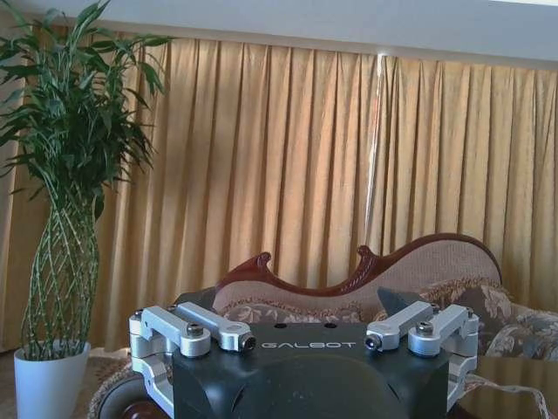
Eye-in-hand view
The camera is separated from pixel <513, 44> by 2.13 m.
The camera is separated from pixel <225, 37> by 2.46 m.
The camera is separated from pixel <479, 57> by 2.46 m.
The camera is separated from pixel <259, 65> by 2.51 m.
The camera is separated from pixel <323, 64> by 2.53 m.
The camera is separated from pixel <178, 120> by 2.47 m.
